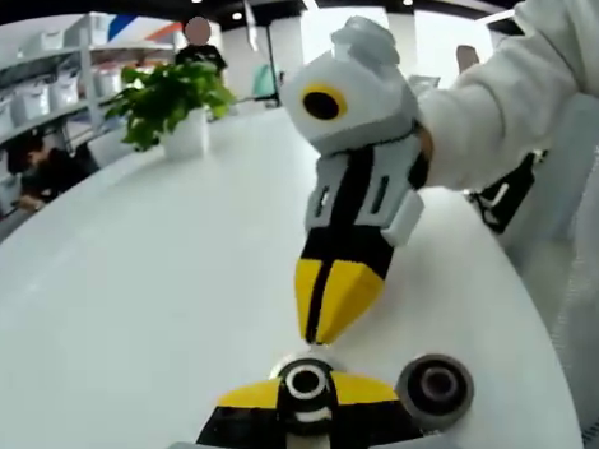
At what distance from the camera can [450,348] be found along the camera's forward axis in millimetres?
135

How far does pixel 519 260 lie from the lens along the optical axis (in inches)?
7.98

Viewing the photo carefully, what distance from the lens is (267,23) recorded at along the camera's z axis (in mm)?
1598

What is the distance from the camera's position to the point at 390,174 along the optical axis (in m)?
0.147

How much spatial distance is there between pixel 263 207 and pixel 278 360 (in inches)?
8.56

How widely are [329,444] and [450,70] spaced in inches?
219.21

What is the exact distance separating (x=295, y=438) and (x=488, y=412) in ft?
0.348

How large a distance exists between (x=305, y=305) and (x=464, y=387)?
0.319 ft

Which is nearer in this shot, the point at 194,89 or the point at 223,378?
the point at 223,378

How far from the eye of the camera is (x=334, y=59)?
0.131 m

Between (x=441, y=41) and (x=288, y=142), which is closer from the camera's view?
(x=288, y=142)

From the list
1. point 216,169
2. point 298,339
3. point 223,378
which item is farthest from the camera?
point 216,169

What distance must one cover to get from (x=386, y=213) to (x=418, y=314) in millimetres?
79

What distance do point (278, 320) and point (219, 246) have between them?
120 mm

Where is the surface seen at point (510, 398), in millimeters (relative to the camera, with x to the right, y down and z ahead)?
(122, 94, 94)

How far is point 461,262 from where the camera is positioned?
20.4 centimetres

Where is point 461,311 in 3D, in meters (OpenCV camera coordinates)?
(0.115, 0.058, 0.159)

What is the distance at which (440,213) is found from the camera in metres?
0.280

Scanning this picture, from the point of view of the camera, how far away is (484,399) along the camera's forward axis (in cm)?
9.9

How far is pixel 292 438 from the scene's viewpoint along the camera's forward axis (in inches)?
4.00

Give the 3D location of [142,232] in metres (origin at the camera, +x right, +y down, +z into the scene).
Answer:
(-0.209, 0.006, 0.318)

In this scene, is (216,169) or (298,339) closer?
(298,339)

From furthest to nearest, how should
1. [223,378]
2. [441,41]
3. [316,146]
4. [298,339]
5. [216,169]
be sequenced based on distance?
[441,41] > [216,169] > [316,146] > [298,339] > [223,378]
